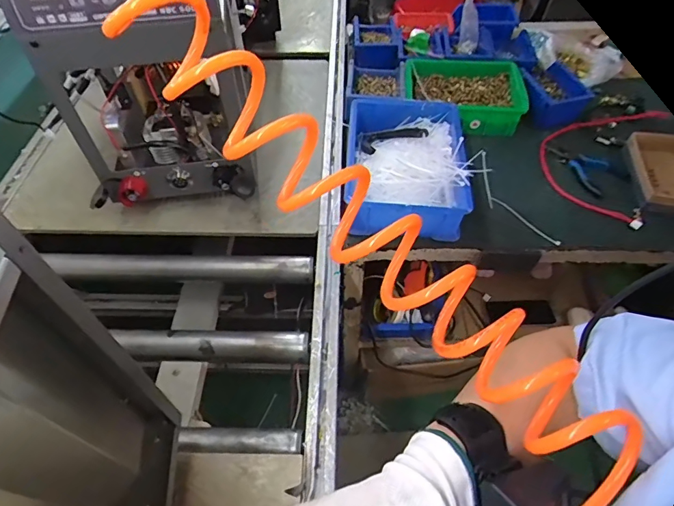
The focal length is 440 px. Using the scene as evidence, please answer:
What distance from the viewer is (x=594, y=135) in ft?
2.857

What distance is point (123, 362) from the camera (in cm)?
39.3

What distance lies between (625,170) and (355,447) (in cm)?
88.6

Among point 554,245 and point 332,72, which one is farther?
point 332,72

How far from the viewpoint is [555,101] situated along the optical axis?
85.1cm

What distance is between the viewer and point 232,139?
29.5 cm

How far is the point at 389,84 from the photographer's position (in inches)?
37.74

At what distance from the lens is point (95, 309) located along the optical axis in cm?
102.4

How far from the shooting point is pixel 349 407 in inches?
53.38

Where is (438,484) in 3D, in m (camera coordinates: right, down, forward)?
(0.062, 0.142, 0.269)

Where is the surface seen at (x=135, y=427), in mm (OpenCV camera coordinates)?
(-240, 208, 522)

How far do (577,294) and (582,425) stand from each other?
0.922m

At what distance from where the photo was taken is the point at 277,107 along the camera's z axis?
1.043 m

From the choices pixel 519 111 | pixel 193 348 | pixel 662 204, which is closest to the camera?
pixel 193 348

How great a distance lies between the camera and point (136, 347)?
691 millimetres

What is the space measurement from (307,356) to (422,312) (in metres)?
0.422

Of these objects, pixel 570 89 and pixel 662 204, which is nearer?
pixel 662 204

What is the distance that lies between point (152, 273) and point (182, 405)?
0.286 metres

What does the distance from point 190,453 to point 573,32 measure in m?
1.135

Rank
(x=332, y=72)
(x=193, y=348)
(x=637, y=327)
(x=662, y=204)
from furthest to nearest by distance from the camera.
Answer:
(x=332, y=72) → (x=662, y=204) → (x=193, y=348) → (x=637, y=327)

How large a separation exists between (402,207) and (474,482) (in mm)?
474

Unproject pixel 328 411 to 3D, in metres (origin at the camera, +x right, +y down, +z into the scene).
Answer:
(-0.012, 0.218, 0.604)

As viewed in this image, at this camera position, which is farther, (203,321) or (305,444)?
(203,321)
